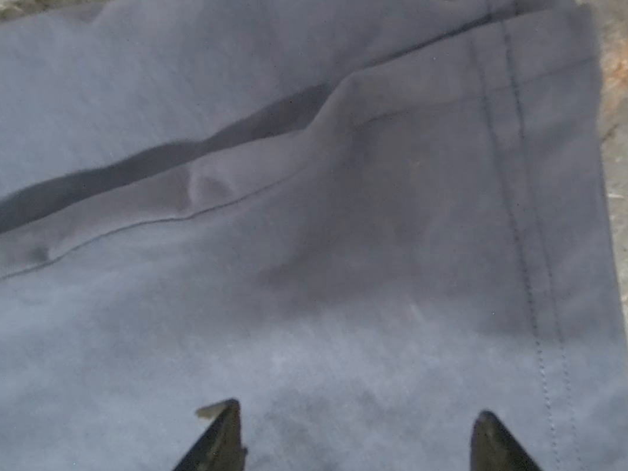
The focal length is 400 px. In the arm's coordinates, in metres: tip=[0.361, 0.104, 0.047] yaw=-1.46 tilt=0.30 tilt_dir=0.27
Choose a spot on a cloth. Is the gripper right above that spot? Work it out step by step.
Cloth: at (251, 181)
Spot straight below the gripper: (360, 357)
Gap right in the image: about -0.031 m
Gap up in the image: about 0.052 m
Image right, in the arm's axes = (cos(yaw), sin(yaw)) = (cos(-1.46), sin(-1.46)) = (0.111, -0.994)
Image up, in the arm's axes = (-sin(yaw), cos(yaw)) = (0.994, 0.111)
Move = gap right * image right + gap up * image up = -0.031 * (0.111, -0.994) + 0.052 * (0.994, 0.111) = (0.048, 0.037) m
Target = tip + move = (0.361, 0.104) + (0.048, 0.037) = (0.409, 0.141) m
Distance to move = sqrt(0.048^2 + 0.037^2) = 0.061 m
Lined up (within 0.02 m)? 0.061 >= 0.02, so no
